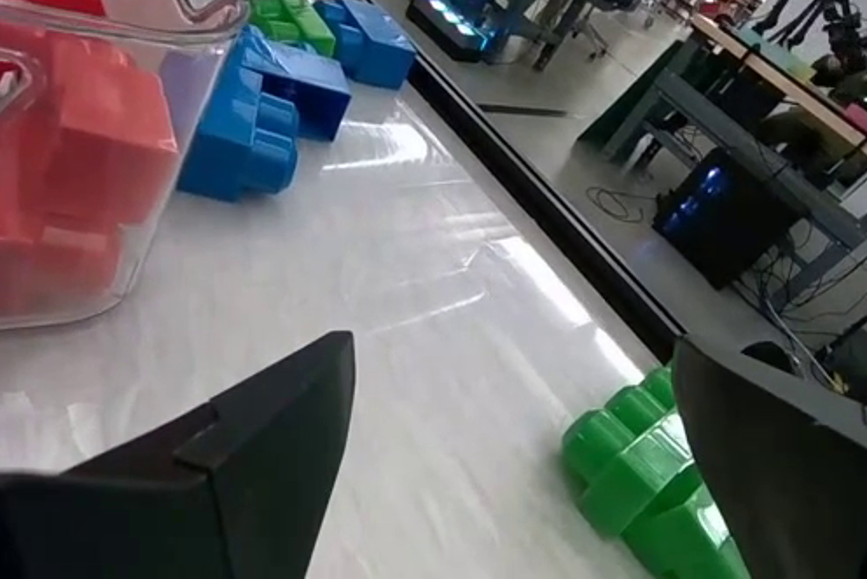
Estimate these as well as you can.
If the arm must stay on the far side of the green block located at (595, 439) from the blue block located at (378, 55), which side of the green block located at (595, 439) should it be on, left or right?
1. right
2. left
1.
Would telling the robot to swing its gripper rightward in the camera frame send it toward it or away from it, with respect to the blue block located at (378, 55)?
1. toward it
2. away from it
2.
For the quickest grab of the green block located at (595, 439), should the gripper parked at the right or left edge of the picture be used?
1. left
2. right
2.
When handing tools across in bottom-to-top image order, which of the green block located at (595, 439) or the blue block located at (378, 55) passes over first?
1. the blue block
2. the green block
2.
